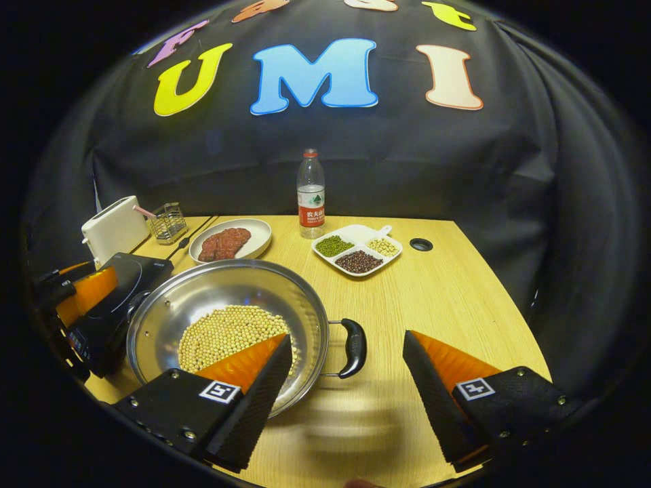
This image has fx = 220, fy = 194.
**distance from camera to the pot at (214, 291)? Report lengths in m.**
0.310

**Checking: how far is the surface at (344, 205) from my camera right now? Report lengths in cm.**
61.6

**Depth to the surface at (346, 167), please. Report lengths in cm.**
55.6

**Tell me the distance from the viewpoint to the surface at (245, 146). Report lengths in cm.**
55.2

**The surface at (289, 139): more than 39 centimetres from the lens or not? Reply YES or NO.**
YES

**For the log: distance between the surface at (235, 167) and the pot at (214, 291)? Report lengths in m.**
0.458

